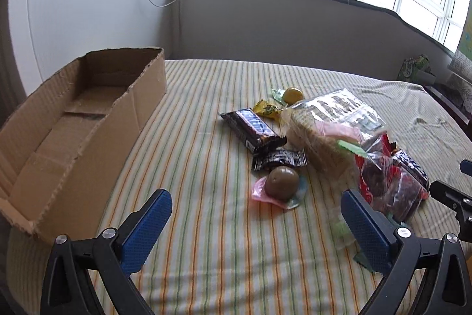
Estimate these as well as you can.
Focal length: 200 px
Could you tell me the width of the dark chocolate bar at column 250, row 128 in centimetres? ~2.9 centimeters
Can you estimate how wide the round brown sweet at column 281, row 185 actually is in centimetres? ~2.6 centimeters
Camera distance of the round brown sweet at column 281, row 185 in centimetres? ~15.2 centimeters
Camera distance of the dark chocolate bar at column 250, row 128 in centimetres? ~19.4 centimeters
